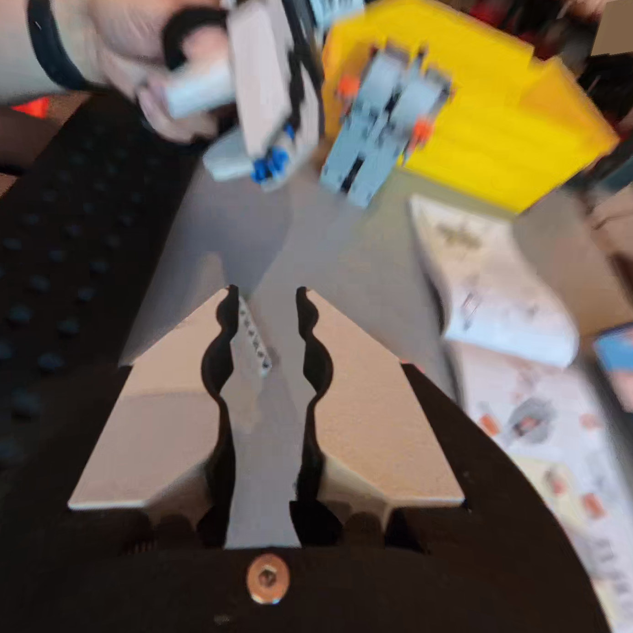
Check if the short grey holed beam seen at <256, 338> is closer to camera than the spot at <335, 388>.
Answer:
no
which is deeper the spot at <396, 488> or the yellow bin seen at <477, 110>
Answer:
the yellow bin seen at <477, 110>
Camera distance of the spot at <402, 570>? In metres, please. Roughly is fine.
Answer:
0.05 m
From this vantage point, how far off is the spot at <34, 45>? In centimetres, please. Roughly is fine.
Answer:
23 cm
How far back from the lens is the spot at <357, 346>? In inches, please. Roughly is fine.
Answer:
4 in
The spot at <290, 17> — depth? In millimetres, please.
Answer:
188 mm
